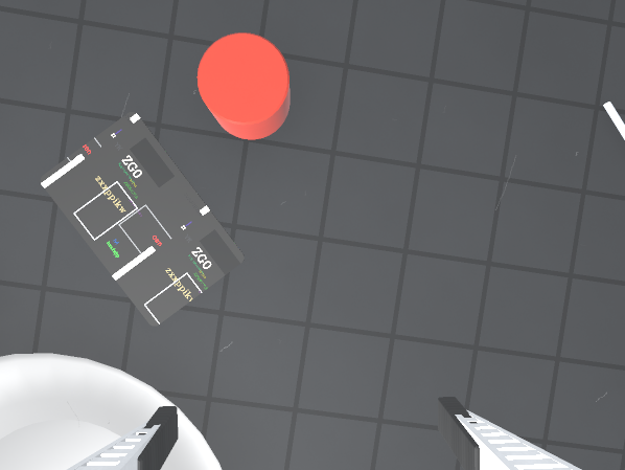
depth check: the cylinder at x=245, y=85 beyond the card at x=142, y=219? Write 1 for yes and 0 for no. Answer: 0
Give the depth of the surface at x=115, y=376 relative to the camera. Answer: 0.156 metres
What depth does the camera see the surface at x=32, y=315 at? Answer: 0.174 metres
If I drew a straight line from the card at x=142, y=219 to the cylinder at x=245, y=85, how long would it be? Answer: 0.077 metres
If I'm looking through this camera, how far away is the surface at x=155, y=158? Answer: 0.174 metres
